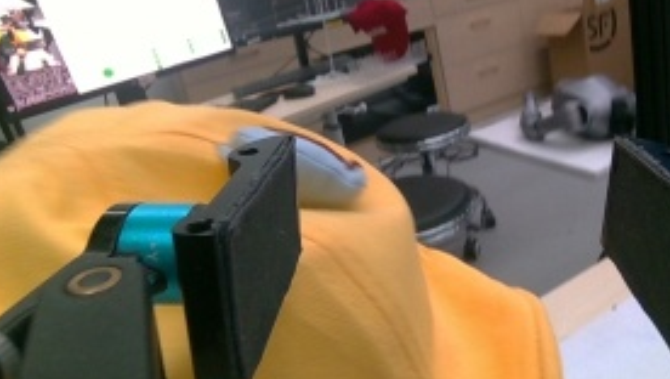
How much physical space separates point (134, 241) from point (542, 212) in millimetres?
1978

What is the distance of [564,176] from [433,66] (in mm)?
1010

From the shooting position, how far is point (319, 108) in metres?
1.429

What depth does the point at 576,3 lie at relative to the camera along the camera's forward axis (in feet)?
9.599

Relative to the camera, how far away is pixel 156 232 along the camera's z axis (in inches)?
3.28

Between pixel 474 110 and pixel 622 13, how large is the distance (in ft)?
3.075

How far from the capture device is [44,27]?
4.580 ft

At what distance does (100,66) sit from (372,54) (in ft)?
2.530

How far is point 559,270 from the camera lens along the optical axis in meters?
1.560

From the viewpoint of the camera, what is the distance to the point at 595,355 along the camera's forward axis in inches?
15.13

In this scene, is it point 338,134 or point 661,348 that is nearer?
point 661,348

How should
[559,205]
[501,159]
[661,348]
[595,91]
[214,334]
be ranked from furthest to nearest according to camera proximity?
[501,159] → [595,91] → [559,205] → [661,348] → [214,334]

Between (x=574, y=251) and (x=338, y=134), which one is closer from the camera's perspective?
(x=574, y=251)

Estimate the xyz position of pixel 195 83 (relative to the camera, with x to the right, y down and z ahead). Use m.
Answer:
(-0.594, -0.460, 2.343)

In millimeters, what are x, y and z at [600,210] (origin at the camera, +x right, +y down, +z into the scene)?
(952, 77, 1793)

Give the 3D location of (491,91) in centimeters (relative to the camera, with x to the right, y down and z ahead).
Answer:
(89.3, -55.9, 289.2)

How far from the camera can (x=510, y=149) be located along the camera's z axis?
241.3 cm

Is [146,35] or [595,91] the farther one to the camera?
[595,91]

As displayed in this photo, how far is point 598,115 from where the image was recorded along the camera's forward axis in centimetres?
211.2

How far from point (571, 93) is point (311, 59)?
1157 mm

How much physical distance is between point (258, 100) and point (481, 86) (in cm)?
170.9

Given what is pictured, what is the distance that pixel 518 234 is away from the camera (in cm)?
180.2

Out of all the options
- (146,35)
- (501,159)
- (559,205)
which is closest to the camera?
(146,35)
